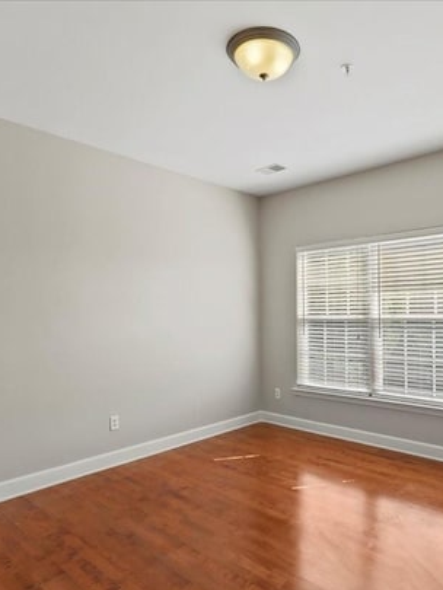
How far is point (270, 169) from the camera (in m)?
4.22
